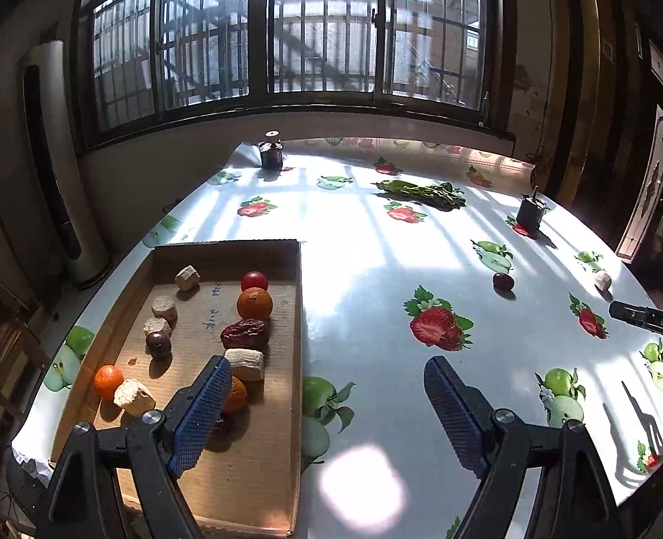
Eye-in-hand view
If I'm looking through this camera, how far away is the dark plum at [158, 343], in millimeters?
214 mm
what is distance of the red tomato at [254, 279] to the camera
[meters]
0.284 m
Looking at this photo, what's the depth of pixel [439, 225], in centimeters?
45.0 cm
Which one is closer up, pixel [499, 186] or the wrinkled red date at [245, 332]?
the wrinkled red date at [245, 332]
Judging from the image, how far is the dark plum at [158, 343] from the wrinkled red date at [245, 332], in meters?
0.087 m
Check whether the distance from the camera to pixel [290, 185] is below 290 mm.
no
